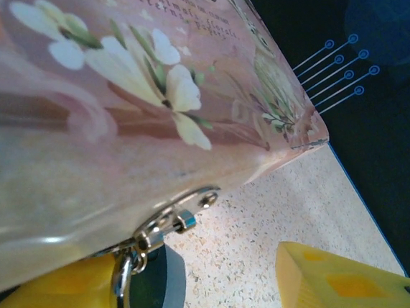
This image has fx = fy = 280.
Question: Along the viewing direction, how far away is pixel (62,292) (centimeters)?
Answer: 6.1 cm.

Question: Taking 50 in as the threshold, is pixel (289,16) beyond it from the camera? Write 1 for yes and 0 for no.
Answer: 0

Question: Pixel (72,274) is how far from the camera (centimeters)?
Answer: 6.9 cm.

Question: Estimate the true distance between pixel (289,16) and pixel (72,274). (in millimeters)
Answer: 661 mm.

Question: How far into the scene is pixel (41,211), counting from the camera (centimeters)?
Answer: 4.5 cm.

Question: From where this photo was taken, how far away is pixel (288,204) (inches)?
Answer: 10.7 in.

